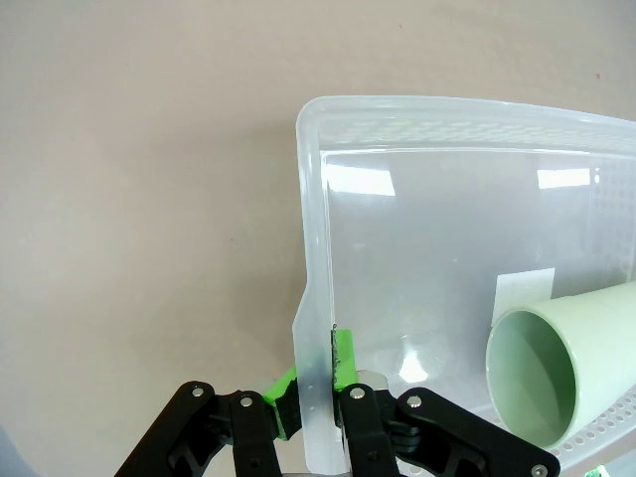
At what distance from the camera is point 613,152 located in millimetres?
180

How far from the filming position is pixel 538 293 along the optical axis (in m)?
0.198

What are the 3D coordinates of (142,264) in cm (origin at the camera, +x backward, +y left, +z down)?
(-23.4, 12.4, 1.5)

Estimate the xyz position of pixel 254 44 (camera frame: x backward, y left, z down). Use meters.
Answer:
(-0.197, 0.039, -0.123)

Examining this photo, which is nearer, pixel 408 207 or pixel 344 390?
pixel 344 390

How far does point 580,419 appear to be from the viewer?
5.09 inches

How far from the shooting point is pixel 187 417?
0.295 feet

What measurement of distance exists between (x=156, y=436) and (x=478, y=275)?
0.593 feet

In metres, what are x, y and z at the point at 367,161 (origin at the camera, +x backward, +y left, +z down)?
(-0.189, -0.027, -0.044)

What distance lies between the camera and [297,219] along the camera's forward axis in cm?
22.0

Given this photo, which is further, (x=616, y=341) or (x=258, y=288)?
(x=258, y=288)

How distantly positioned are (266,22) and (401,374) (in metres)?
0.232

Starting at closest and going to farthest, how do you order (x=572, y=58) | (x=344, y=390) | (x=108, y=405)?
(x=344, y=390)
(x=572, y=58)
(x=108, y=405)

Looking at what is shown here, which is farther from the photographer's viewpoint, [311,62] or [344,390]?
[311,62]

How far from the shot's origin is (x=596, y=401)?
130mm

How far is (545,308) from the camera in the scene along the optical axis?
14.8 centimetres

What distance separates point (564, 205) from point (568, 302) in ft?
0.235

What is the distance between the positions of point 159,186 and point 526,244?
0.235m

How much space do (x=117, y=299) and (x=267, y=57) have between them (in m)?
0.202

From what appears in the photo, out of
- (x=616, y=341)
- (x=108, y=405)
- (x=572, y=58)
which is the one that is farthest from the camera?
(x=108, y=405)

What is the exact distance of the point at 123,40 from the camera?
19.6 centimetres

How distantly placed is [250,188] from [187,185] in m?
0.043

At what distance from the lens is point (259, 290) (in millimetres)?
234
